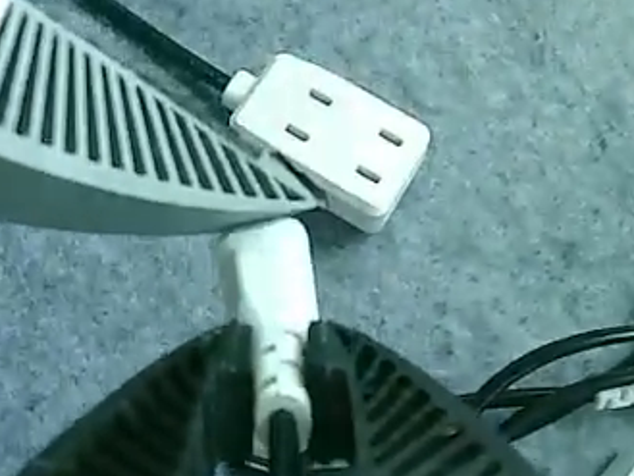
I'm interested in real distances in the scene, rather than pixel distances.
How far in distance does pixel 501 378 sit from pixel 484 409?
0.010 m

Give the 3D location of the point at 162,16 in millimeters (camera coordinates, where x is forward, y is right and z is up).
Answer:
(253, -45, 65)

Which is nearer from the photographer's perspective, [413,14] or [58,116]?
[58,116]

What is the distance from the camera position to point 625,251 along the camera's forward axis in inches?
10.05

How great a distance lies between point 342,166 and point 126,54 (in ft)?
0.241

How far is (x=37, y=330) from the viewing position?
9.08 inches

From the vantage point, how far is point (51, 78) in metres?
0.118

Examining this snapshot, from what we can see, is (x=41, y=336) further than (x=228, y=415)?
Yes

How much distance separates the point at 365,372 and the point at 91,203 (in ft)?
0.142

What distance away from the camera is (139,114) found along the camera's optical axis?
0.127 meters

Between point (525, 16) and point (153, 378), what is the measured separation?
0.198 meters

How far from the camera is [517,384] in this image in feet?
0.794

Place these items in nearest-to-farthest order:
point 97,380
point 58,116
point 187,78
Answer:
point 58,116 < point 97,380 < point 187,78

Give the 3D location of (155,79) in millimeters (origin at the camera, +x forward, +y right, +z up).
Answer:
(249, -47, 46)

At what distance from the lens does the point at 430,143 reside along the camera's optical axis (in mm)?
255

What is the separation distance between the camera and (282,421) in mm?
117

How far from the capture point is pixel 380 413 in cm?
10.7
